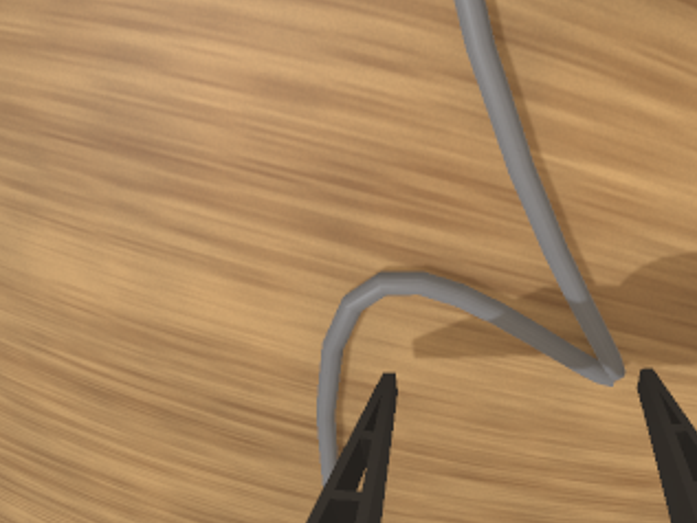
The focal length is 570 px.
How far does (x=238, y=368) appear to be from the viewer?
0.171 m

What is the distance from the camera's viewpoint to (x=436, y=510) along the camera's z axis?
7.75 inches

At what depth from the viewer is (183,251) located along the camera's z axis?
15.1 centimetres

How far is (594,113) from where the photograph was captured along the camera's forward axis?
0.111m

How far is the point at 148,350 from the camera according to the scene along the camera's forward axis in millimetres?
175

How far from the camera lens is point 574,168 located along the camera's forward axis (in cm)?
11.9

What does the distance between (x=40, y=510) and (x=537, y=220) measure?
298 mm

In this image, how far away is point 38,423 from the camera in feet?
0.708

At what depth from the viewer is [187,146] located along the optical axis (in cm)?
13.4

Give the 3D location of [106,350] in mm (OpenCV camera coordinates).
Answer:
(-81, 29, 180)

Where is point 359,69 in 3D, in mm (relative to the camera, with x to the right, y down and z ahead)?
(1, -40, 117)

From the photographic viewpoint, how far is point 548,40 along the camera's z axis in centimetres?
10.5

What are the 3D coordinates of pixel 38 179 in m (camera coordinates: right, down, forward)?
(-0.090, -0.022, 0.148)
